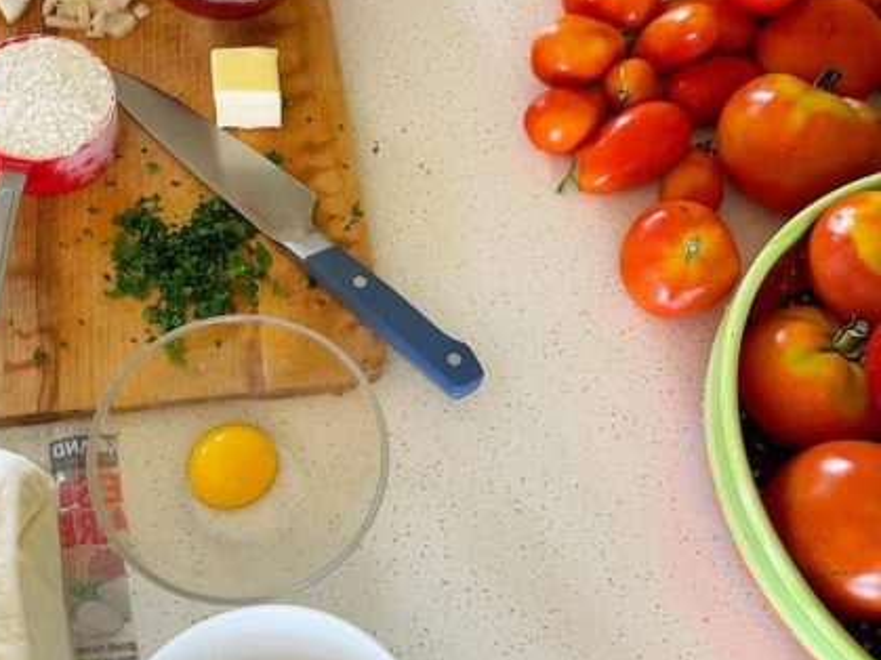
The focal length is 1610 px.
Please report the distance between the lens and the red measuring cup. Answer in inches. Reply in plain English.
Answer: Approximately 32.8 inches.
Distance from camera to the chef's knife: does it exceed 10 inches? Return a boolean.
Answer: true
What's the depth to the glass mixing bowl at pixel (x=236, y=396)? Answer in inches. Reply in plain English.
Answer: Roughly 32.5 inches.
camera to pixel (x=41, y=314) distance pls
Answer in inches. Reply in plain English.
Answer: Estimated at 32.9 inches.
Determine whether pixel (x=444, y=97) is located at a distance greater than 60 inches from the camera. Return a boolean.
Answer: false
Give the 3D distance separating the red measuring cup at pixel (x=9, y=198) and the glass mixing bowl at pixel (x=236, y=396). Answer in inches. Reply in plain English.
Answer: Around 6.1 inches.
